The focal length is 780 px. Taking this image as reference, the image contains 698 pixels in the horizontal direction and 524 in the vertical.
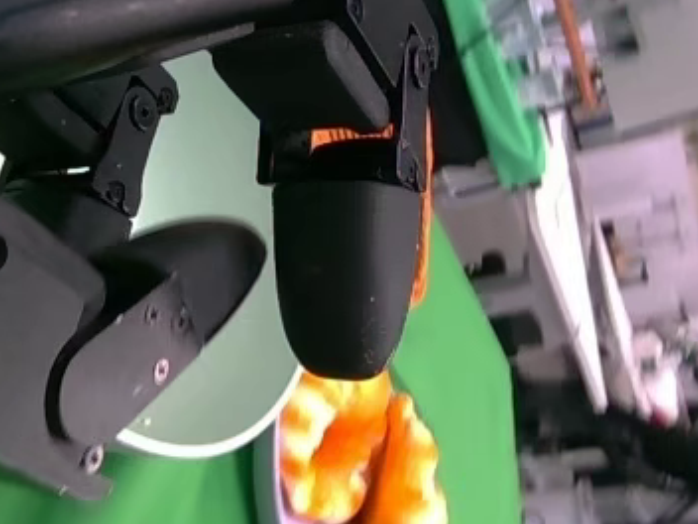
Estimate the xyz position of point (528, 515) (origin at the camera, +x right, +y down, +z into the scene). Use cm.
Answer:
(68.7, 96.8, 307.2)

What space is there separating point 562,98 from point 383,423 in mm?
792

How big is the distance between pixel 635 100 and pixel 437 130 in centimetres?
58.0

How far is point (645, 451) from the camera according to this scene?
7.081 ft

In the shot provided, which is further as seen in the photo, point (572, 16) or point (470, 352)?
point (572, 16)

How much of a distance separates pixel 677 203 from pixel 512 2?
5375 mm

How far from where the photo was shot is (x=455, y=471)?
723 millimetres

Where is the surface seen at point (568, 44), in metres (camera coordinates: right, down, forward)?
(0.338, -0.336, 1.195)

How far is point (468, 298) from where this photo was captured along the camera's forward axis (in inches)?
34.84

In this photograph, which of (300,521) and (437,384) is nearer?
(300,521)

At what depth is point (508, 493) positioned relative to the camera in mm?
878

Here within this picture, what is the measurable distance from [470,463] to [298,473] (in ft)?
1.29

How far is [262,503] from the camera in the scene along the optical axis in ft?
1.30

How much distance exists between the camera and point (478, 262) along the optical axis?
238.8 centimetres

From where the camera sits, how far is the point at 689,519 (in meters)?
2.96

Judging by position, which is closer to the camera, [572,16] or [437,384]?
[437,384]

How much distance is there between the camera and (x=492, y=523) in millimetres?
797

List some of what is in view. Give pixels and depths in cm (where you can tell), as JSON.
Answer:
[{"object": "bowl", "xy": [199, 393]}, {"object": "breads", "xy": [359, 463], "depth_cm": 45.5}]
